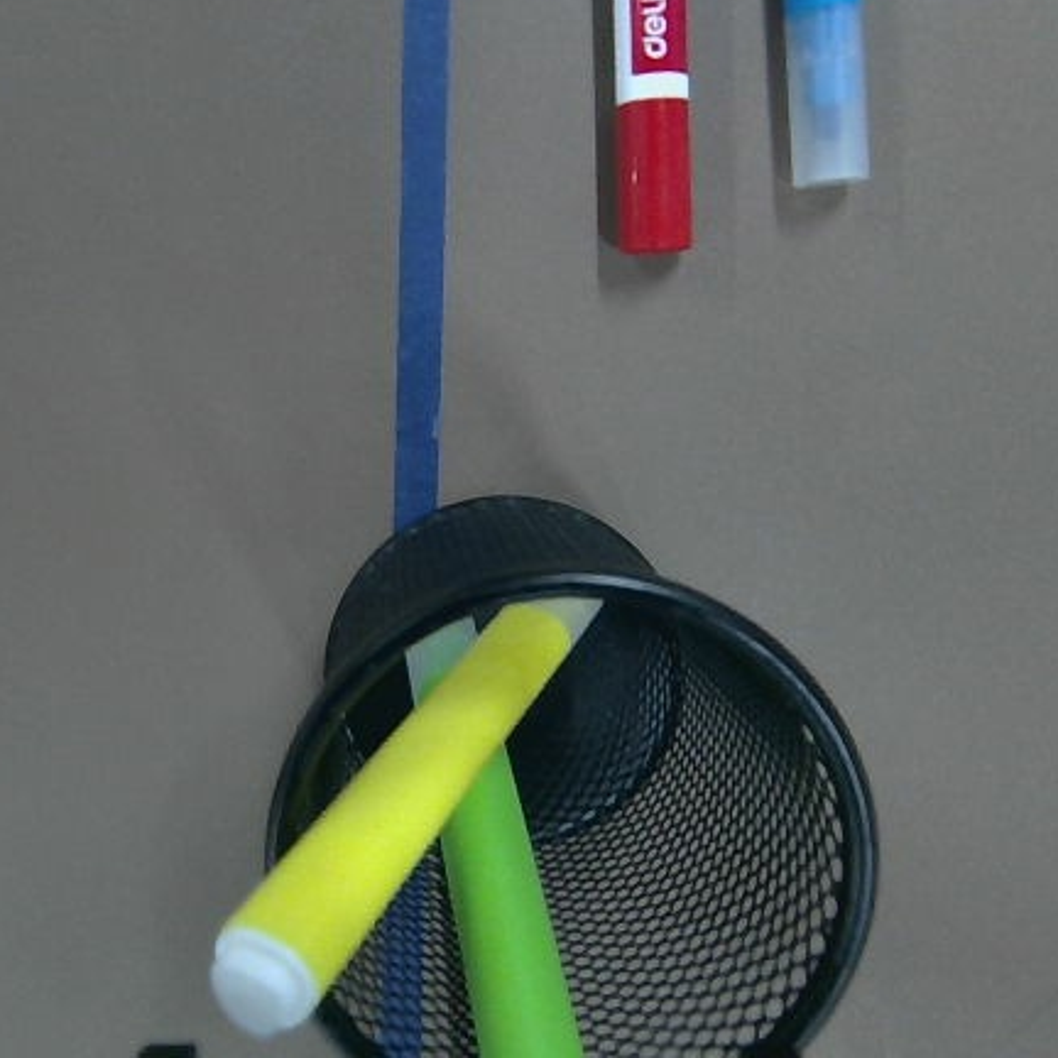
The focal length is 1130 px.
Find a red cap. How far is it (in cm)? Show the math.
Position in the image: (650, 126)
Endpoints: (655, 99), (655, 251)
Size in the image = 251 − 99 = 152 px
Actual size ≈ 3.1 cm
Depth = focal length × actual size ÷ size in the image = 1130 × 3.1 ÷ 152 = 23.0 cm
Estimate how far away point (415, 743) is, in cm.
18.0
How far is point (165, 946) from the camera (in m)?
0.273
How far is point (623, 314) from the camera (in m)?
0.253
